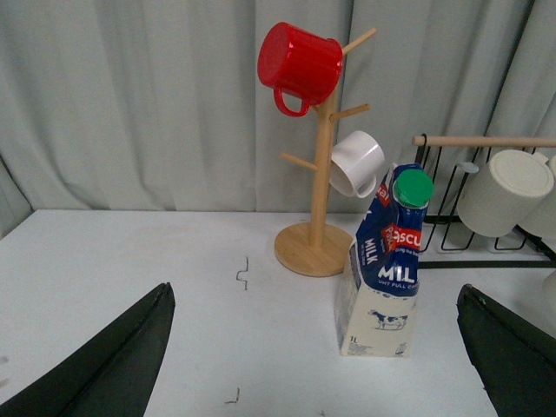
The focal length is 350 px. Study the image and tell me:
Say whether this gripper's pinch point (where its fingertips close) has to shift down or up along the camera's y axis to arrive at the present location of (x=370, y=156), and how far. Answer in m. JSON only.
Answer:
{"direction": "up", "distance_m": 0.097}

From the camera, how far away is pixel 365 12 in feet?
1.39

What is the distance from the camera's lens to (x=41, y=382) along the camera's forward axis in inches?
2.50

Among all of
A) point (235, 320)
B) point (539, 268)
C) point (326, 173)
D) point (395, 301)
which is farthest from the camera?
point (539, 268)

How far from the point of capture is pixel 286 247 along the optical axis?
0.51 metres

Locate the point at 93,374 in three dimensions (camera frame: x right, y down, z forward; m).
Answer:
(-0.035, 0.030, 0.065)

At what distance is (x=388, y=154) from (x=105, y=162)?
44.4cm

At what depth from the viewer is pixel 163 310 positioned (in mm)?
92

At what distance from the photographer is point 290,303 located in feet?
1.44

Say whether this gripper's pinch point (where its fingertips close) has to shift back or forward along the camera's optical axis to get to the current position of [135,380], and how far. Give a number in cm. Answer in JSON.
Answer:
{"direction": "back", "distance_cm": 2.3}

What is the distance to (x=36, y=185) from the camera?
577 mm

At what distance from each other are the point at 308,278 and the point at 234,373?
0.17m

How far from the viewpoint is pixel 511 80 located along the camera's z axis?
0.49m

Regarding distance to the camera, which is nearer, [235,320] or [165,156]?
[235,320]

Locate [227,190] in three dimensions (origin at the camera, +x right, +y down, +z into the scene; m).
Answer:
(-0.085, -0.039, 0.583)

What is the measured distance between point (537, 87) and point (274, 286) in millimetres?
463

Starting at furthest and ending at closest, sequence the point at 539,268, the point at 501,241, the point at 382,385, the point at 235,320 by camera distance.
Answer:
the point at 501,241, the point at 539,268, the point at 235,320, the point at 382,385

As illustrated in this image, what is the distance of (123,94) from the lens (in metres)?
0.48

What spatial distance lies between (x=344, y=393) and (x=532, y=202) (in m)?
0.31

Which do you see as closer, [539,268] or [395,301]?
[395,301]

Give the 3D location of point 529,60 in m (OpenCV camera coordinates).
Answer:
(0.341, -0.208, 0.466)

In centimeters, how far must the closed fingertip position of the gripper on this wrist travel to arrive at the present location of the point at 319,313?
34.0

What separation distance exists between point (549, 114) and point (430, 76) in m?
0.20

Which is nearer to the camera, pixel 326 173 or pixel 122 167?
pixel 326 173

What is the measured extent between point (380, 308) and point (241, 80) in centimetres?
34.6

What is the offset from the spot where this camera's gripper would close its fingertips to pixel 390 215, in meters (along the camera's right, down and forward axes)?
(0.090, -0.020, 0.202)

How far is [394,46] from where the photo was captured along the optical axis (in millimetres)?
448
